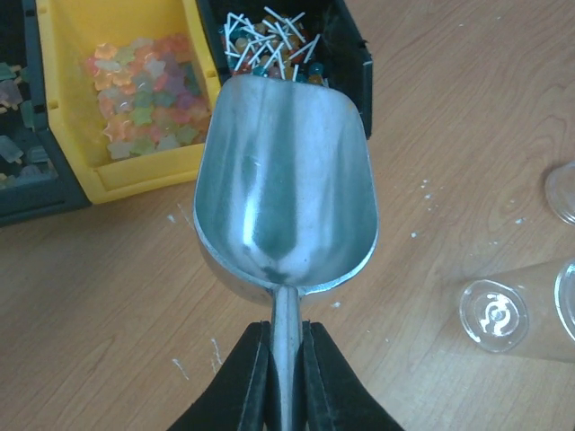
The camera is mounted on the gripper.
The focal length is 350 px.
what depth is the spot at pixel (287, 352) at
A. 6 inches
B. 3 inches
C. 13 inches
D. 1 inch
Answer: B
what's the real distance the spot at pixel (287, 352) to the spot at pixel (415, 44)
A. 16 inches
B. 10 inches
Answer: A
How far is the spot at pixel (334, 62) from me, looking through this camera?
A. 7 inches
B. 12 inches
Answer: B
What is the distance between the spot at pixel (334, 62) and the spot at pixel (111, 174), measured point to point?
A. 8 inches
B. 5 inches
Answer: A
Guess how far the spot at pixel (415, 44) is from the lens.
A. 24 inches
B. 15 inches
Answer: B
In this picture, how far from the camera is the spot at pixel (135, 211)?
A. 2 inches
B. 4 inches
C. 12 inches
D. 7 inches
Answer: C
